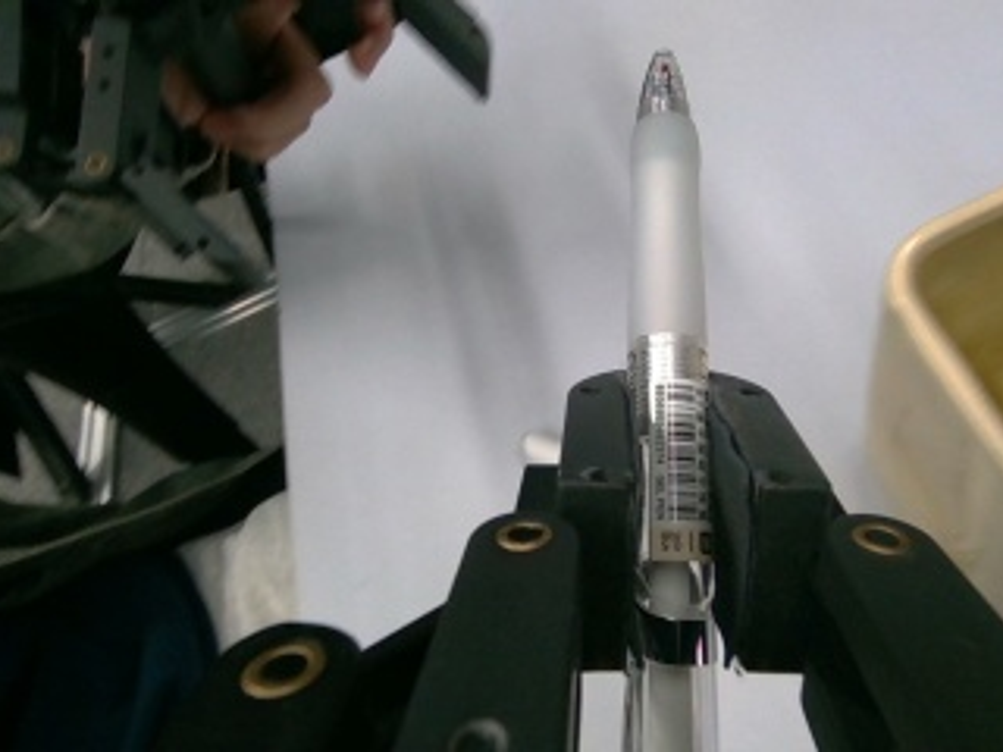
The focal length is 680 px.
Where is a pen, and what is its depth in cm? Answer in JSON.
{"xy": [672, 672], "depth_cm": 8.4}
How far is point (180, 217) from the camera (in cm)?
18.6
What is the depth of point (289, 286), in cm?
38.2
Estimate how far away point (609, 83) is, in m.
0.38
